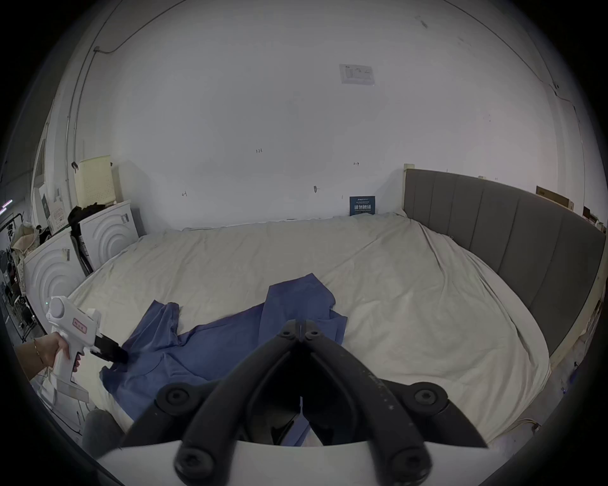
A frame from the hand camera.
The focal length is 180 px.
I want to know how far the surface at x=400, y=246 is from the surface at x=278, y=356. Report lengths in cm. Digits only. Answer: 66.6
What is the depth value of the surface at x=400, y=246, in cm? Digits only. Answer: 62.0
Give the depth of the surface at x=410, y=277 relative to the camera. Report lengths in cm. Digits only. Answer: 45.4
which is deeper the surface at x=159, y=188 or the surface at x=344, y=359 Answer: surface at x=159, y=188
Under 50cm from the camera, the surface at x=236, y=182? Answer: No.
Estimate how far from the lens the surface at x=373, y=371 is. Report lengths in cm. Digits only. Answer: 24.6
Check whether the distance from the camera to the surface at x=278, y=356 is below 4cm. Answer: No.
What's the 3D distance the surface at x=410, y=277 to the surface at x=236, y=182, in cm? Digits only. Answer: 111.5
